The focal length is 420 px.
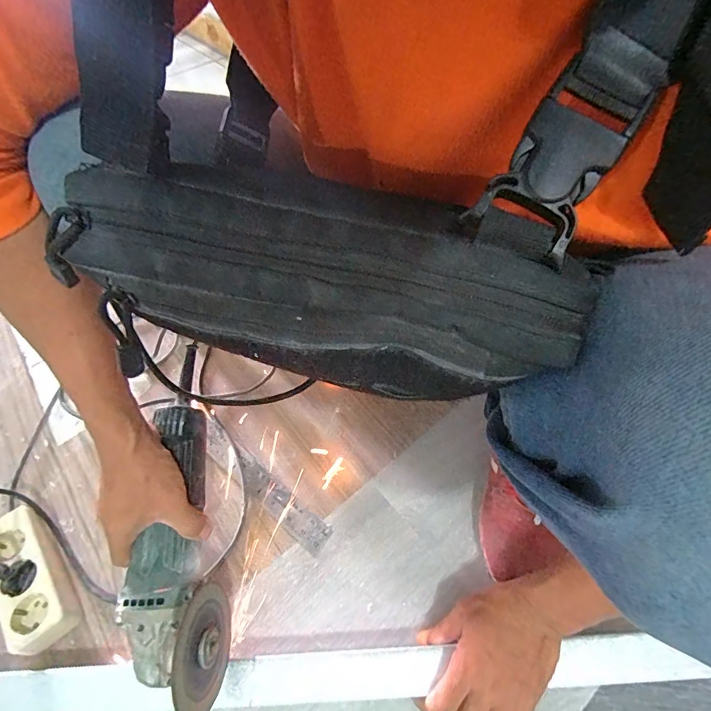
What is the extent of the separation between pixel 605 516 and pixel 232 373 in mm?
567

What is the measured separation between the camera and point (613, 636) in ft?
1.31

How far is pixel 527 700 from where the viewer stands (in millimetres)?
361

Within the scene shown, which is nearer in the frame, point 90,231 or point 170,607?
point 90,231

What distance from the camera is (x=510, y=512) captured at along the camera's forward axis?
456 mm

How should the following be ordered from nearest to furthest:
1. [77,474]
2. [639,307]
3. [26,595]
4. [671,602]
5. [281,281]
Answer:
1. [671,602]
2. [639,307]
3. [281,281]
4. [26,595]
5. [77,474]

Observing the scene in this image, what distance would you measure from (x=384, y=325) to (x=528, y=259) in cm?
6.1

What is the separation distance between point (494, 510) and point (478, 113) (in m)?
0.41

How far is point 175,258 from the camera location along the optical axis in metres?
0.18

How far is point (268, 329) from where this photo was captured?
189 mm

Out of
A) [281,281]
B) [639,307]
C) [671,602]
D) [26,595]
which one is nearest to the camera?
[671,602]

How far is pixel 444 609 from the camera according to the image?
45.0cm

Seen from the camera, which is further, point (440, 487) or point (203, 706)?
point (440, 487)

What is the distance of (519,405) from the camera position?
0.612ft

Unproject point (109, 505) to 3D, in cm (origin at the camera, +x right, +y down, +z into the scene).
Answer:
(-21.3, 13.0, 36.2)

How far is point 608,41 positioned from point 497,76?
39 mm

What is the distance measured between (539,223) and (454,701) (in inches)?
16.18

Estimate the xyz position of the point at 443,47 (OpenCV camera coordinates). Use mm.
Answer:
(36, -125, 170)

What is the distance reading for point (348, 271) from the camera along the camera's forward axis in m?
0.16

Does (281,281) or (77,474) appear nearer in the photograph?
(281,281)

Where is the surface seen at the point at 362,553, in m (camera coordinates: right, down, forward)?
(0.008, 0.232, 0.489)

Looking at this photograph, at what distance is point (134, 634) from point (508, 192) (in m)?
0.43

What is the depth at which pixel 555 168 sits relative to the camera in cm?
14.2
